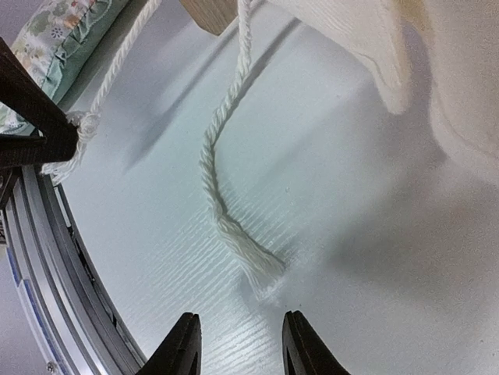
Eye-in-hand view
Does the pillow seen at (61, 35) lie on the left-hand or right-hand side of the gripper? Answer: left
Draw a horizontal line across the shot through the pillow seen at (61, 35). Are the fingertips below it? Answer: yes
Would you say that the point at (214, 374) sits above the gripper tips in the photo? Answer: no
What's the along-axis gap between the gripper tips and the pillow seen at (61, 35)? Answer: 14 cm
